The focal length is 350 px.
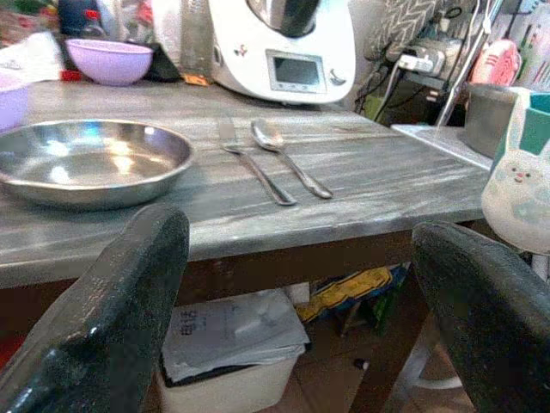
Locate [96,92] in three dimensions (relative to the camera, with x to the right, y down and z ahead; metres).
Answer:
(-0.298, -0.188, 0.570)

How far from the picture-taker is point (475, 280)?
0.240ft

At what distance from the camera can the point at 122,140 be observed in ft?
1.14

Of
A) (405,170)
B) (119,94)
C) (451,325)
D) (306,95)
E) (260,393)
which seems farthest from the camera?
(260,393)

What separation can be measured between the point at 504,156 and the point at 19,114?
39.4cm

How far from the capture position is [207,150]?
40.6 centimetres

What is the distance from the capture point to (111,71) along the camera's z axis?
1.983 feet

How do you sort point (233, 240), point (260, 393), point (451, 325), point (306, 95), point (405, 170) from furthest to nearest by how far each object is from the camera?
point (260, 393) > point (306, 95) > point (405, 170) > point (233, 240) > point (451, 325)

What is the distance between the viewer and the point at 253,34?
0.65 metres

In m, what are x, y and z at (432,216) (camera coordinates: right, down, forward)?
(0.157, 0.010, 0.354)

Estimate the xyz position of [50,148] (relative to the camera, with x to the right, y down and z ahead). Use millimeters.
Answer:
(-203, -52, 309)

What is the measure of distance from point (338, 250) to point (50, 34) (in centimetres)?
64.1

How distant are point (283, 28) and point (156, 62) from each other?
0.26m

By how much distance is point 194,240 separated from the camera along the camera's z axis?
0.26 m

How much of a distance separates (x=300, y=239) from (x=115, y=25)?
2.213ft

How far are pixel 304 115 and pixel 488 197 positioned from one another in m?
0.41

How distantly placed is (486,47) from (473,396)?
2.734ft

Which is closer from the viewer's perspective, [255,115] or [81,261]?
[81,261]

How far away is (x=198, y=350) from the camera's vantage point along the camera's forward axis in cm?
70.3

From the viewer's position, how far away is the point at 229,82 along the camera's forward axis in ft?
2.15

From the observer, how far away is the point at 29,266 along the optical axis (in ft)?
0.69

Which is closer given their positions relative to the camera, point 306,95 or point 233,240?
point 233,240
